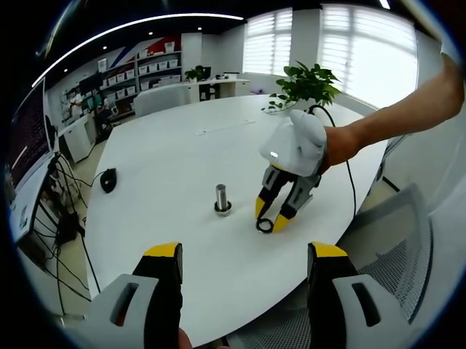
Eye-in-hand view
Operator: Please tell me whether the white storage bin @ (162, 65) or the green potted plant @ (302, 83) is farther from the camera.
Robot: the white storage bin
